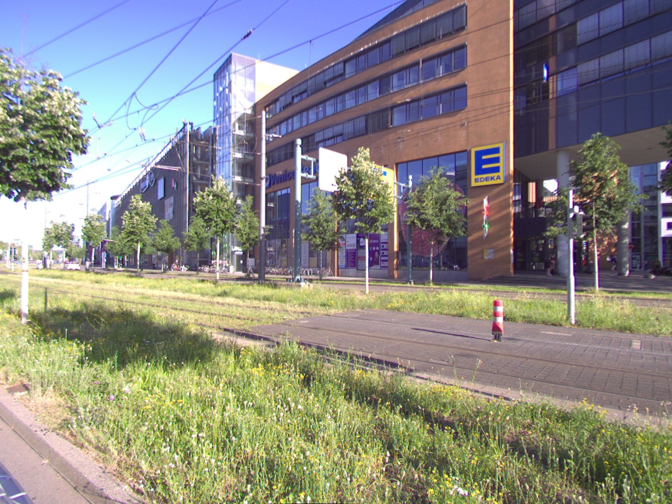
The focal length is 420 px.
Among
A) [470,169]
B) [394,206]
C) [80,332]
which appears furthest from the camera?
[470,169]

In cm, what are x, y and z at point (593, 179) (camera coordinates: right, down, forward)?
(1340, -370, 2254)

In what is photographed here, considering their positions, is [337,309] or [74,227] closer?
[337,309]

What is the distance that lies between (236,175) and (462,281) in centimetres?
3754

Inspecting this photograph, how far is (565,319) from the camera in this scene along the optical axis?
36.6ft

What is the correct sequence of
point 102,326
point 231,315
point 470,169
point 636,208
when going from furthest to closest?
point 470,169
point 636,208
point 231,315
point 102,326

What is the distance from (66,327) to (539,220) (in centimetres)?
3582

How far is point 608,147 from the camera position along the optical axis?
73.3 feet

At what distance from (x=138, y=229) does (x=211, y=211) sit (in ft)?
35.4

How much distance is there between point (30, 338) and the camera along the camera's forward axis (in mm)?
6978

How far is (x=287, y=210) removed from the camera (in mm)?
51556

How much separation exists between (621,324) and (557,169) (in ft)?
107

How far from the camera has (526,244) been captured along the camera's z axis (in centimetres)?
3648

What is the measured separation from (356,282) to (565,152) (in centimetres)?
1849

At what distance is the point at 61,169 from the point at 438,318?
10.1 meters

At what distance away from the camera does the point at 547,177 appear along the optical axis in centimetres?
4295

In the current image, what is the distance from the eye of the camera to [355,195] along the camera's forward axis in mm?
17999

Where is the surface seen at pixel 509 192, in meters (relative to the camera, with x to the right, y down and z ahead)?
(12.97, -4.36, 32.14)

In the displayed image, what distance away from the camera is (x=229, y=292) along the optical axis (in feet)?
69.9

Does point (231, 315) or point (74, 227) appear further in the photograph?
point (74, 227)

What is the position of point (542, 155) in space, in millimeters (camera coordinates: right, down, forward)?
(16302, -7476, 34042)

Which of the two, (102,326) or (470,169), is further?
(470,169)

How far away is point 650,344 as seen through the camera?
8691 millimetres
